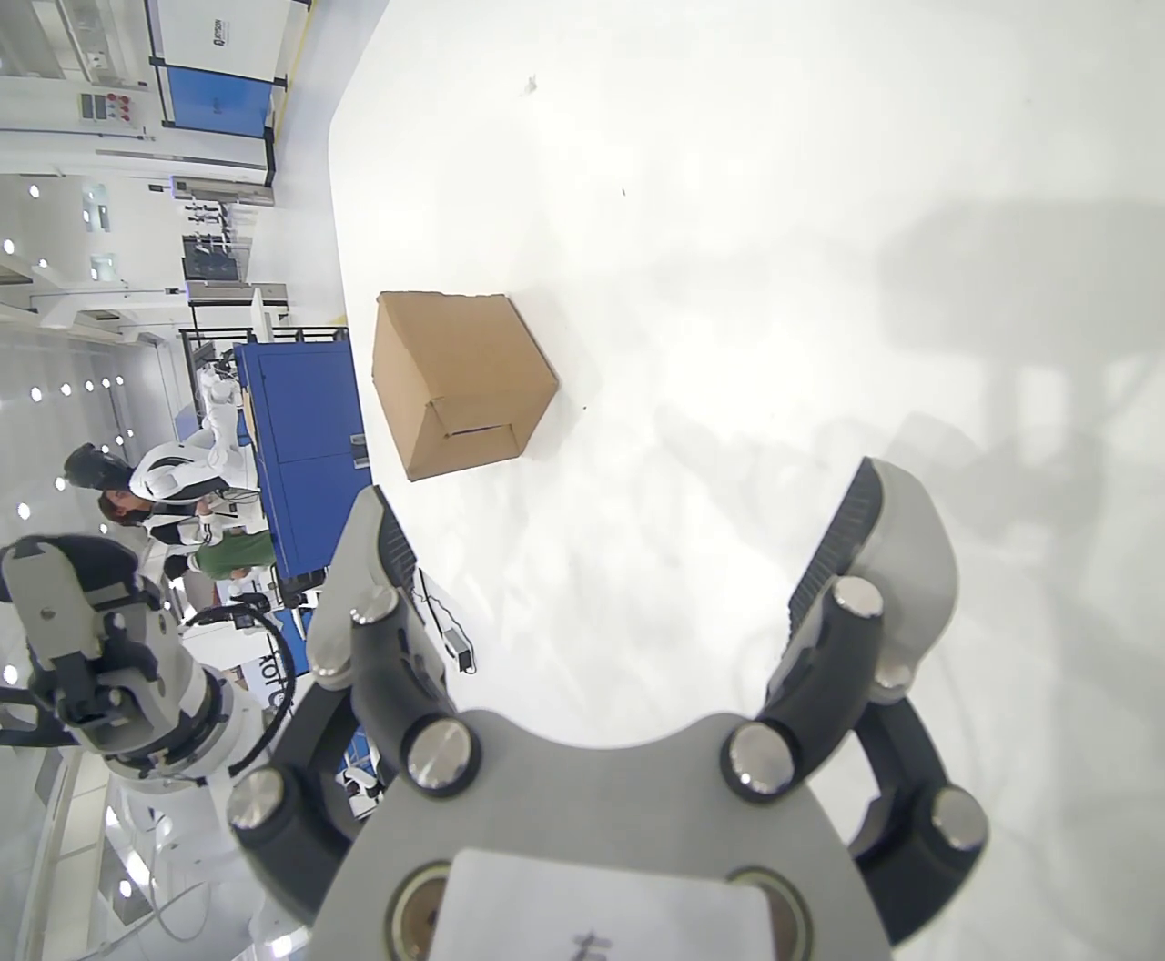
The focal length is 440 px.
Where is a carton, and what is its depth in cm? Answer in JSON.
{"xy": [460, 383], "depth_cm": 22.9}
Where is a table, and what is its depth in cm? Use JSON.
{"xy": [728, 182], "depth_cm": 16.4}
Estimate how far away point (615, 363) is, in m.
0.227
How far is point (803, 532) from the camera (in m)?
0.166
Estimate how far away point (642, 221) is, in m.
0.198
